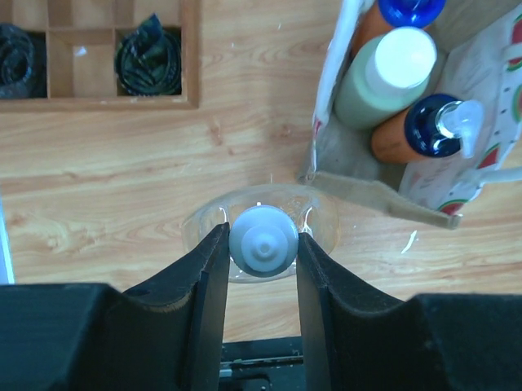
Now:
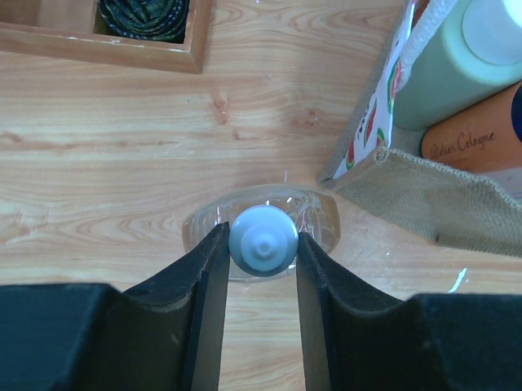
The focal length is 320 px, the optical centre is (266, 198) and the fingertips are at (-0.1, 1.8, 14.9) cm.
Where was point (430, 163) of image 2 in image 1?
[342, 177]
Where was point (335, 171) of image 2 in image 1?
[307, 170]
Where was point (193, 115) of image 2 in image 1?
[196, 141]
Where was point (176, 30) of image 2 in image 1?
[175, 84]
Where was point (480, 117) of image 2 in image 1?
[392, 129]
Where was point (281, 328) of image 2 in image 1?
[285, 289]
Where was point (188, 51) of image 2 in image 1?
[185, 100]
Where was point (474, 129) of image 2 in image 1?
[391, 137]
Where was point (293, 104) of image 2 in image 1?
[270, 122]
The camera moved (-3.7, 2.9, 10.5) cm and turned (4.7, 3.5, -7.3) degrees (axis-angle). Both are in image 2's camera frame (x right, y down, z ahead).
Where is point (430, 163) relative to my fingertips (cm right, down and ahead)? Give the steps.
Match in image 1: (342, 177)
Lens distortion: small
With the camera's turn undone = (342, 177) rotated by (-4.7, -3.5, 7.3) degrees = (322, 212)
Disparity in x = 322 - 430 = -108 px
Pixels from centre = 322 - 266 = 56 px
Depth = (focal length · move right - pixels from centre · move ahead) / disparity = (320 · (-3.7) - 56 · 10.5) / (-108) = (-1184 - 588) / (-108) = -1772 / (-108) = 16.4 cm
Right of the camera = (x - centre x) · depth / focal length = (430 - 266) · 16.4 / 320 = 8.4 cm
Down from the camera = (y - centre y) · depth / focal length = (163 - 198) · 16.4 / 320 = -1.8 cm
Offset = (right, down, depth) - fingertips = (8.4, -1.8, 16.4) - (-0.1, 1.8, 14.9) = (8.5, -3.6, 1.5) cm
Between the fingers? no
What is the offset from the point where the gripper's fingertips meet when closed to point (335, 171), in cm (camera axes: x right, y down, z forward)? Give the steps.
Match in image 1: (307, 170)
Lens distortion: small
With the camera's turn undone = (307, 170) rotated by (-4.7, -3.5, 7.3) degrees = (289, 200)
Disparity in x = 289 - 335 = -46 px
Pixels from centre = 289 - 266 = 23 px
Depth = (focal length · move right - pixels from centre · move ahead) / disparity = (320 · (-3.7) - 23 · 10.5) / (-46) = (-1184 - 241.5) / (-46) = -1425.5 / (-46) = 31.0 cm
Right of the camera = (x - centre x) · depth / focal length = (335 - 266) · 31.0 / 320 = 6.7 cm
Down from the camera = (y - centre y) · depth / focal length = (171 - 198) · 31.0 / 320 = -2.6 cm
Offset = (right, down, depth) - fingertips = (6.7, -2.6, 31.0) - (-0.1, 1.8, 14.9) = (6.8, -4.4, 16.1) cm
Between the fingers? no
